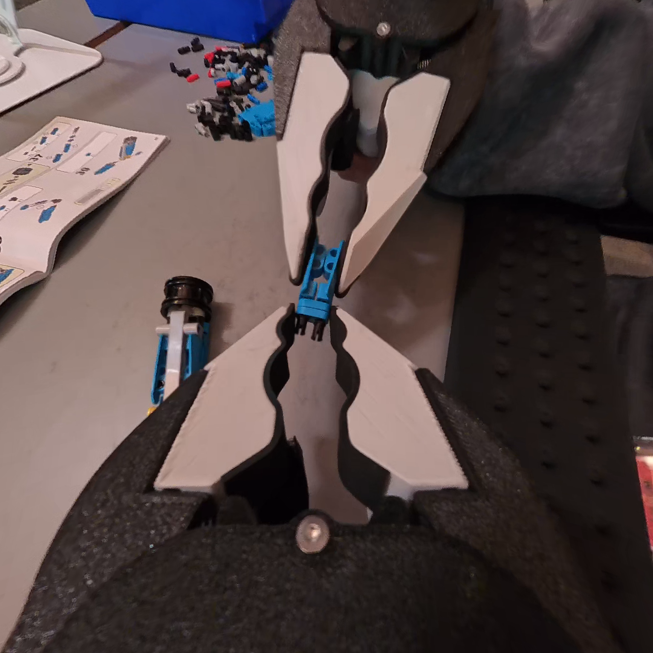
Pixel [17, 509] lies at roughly fifteen centimetres from the camera.
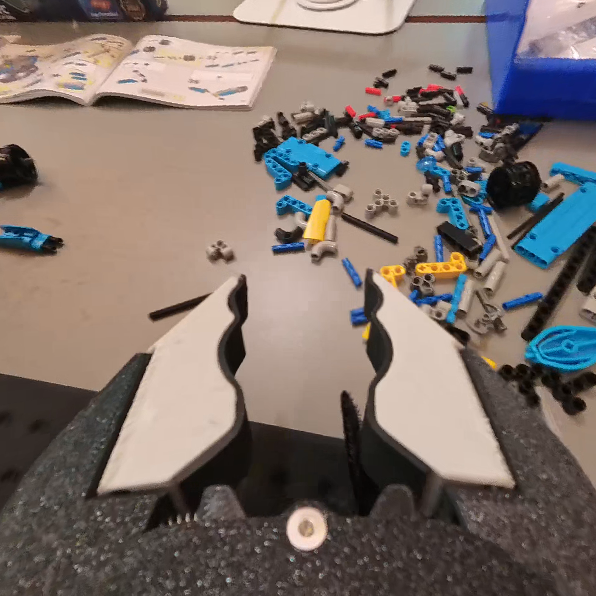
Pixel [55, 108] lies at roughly thirty-nine centimetres from the camera.
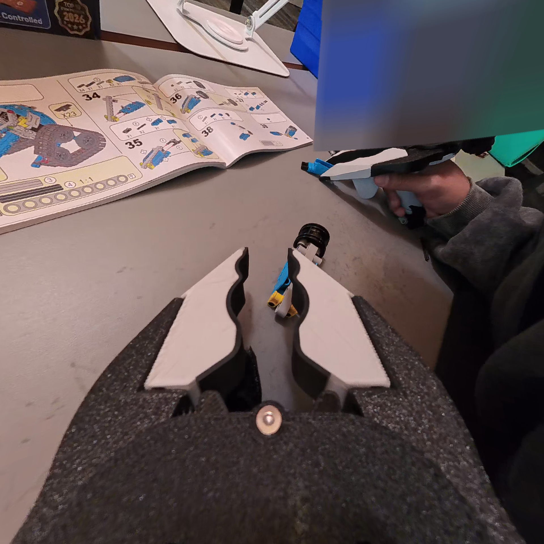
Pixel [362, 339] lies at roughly eight centimetres from the camera.
